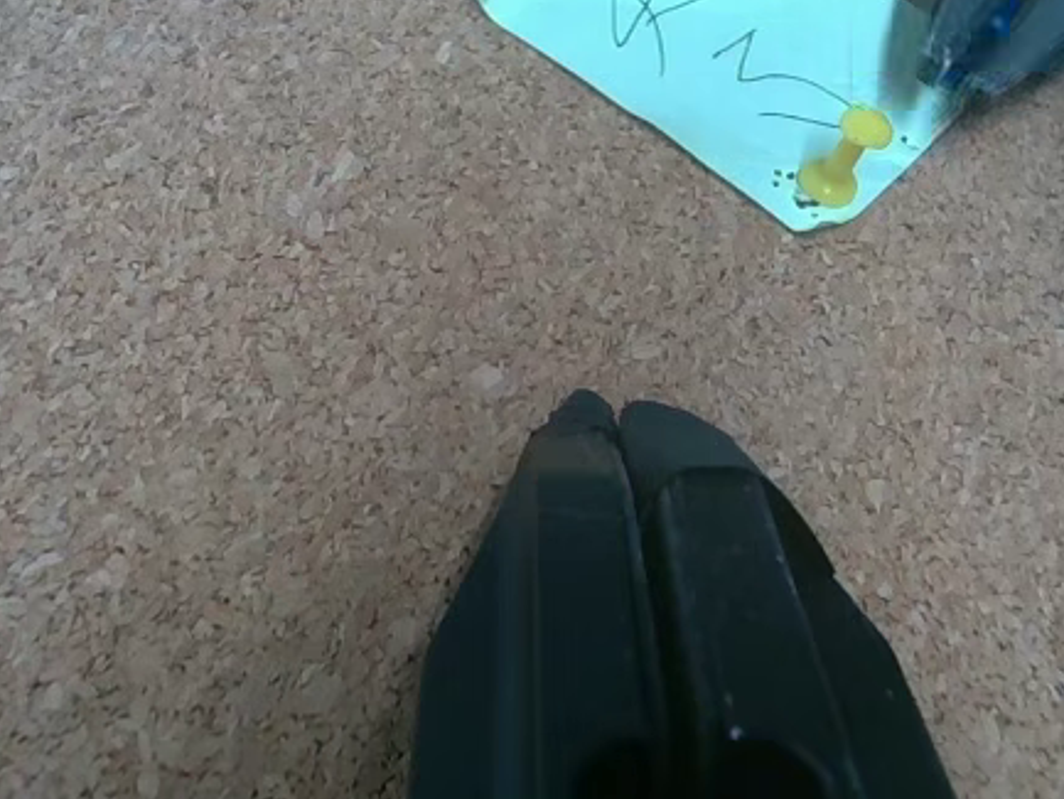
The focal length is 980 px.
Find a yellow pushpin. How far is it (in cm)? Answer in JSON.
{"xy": [824, 180], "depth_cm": 12.9}
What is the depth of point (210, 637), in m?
0.092
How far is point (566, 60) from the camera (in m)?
0.137
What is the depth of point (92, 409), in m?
0.103
